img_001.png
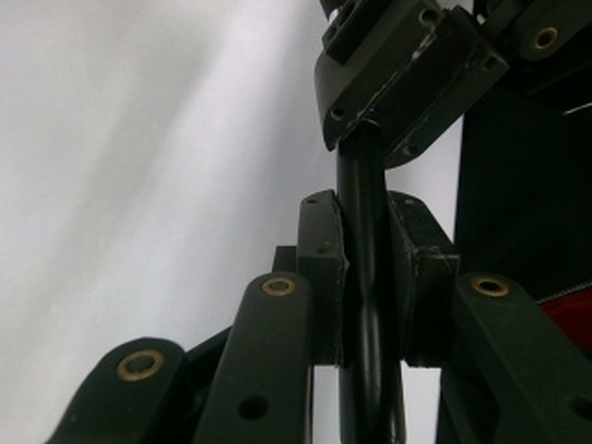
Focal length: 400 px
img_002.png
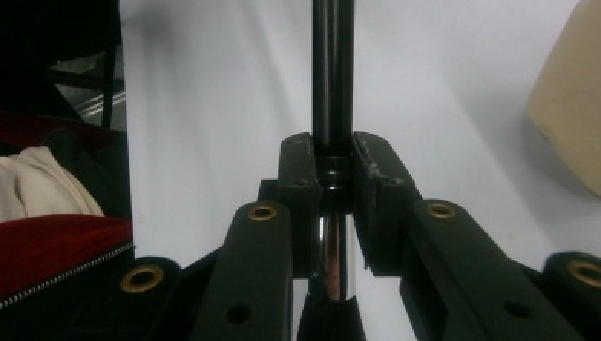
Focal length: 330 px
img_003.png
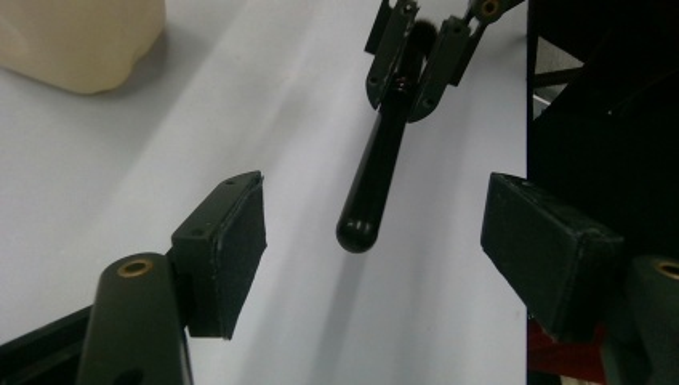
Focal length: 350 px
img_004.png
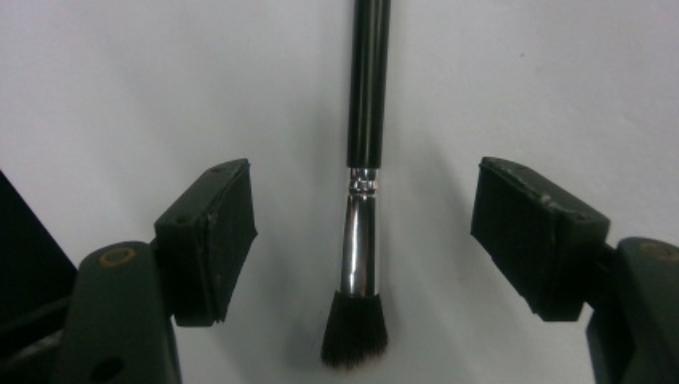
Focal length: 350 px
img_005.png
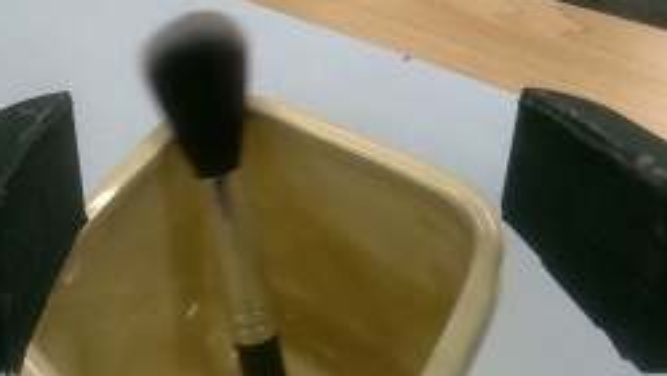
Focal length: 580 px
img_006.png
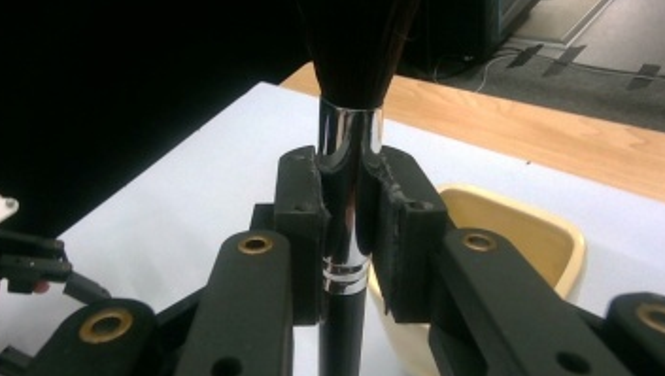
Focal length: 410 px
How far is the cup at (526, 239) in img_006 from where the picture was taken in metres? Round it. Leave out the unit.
0.22

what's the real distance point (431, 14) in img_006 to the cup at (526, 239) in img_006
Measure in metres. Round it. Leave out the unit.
1.53

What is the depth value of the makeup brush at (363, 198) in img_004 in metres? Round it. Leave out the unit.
0.12

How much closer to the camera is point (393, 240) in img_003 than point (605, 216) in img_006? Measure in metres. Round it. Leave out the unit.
0.10

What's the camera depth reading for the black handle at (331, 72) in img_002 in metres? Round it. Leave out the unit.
0.09

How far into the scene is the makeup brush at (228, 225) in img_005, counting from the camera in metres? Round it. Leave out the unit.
0.13

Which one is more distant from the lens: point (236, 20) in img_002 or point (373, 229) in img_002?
point (236, 20) in img_002

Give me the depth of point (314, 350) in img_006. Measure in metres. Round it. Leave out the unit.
0.30

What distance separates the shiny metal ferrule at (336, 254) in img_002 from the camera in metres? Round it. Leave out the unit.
0.09

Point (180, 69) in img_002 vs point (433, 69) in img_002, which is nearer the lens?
point (433, 69) in img_002

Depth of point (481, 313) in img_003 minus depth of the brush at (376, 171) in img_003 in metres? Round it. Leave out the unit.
0.11

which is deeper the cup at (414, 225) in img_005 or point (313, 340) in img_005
point (313, 340) in img_005

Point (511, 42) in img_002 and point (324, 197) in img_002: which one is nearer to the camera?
point (324, 197) in img_002

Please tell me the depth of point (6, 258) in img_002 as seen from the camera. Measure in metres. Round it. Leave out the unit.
0.22

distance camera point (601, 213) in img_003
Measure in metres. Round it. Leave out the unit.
0.25

